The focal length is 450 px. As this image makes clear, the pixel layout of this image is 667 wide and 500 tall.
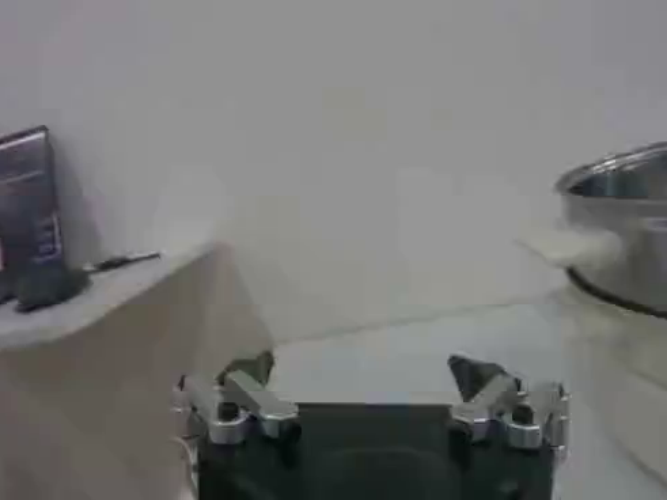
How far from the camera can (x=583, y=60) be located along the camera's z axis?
58.8 centimetres

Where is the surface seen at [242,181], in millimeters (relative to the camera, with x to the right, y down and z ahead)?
(-145, -109, 718)

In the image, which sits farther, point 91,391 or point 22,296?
point 91,391

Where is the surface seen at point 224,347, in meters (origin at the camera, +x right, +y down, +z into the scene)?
(-0.194, 0.174, 0.806)

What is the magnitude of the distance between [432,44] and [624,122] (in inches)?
11.11

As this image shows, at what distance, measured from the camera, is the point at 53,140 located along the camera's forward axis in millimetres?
755

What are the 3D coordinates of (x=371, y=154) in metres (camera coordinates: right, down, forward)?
(0.058, -0.144, 0.672)

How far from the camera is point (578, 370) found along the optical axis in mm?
485

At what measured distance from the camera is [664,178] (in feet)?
1.366

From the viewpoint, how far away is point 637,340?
294 millimetres

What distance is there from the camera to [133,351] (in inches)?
33.16

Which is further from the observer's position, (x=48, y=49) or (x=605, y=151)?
(x=48, y=49)

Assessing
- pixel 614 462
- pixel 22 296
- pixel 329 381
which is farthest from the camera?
pixel 329 381

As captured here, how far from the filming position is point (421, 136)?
65.2 cm

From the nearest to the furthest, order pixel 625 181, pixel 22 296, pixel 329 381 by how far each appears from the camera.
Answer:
pixel 625 181, pixel 22 296, pixel 329 381

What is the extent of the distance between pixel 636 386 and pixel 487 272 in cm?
37.6

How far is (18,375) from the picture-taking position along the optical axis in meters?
0.909

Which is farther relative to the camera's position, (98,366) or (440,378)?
(98,366)

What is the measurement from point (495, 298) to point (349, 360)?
0.246m

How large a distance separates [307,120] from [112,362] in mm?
590

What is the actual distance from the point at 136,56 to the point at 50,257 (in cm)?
34.8

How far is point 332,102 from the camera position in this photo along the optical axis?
663mm

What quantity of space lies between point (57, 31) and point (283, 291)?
54.4 centimetres
